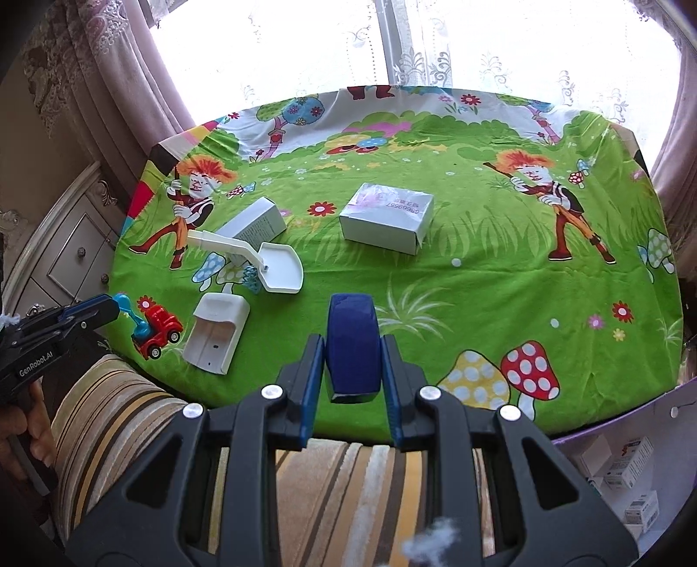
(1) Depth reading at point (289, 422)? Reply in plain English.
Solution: 0.070 meters or so.
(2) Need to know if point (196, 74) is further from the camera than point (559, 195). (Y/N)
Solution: Y
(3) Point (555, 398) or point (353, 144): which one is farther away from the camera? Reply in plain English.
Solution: I think point (353, 144).
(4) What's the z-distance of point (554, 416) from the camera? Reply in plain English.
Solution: Somewhere near 0.149 meters.
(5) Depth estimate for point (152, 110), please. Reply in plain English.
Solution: Maybe 0.425 meters.
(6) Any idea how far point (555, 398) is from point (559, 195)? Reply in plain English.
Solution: It comes to 0.291 meters.
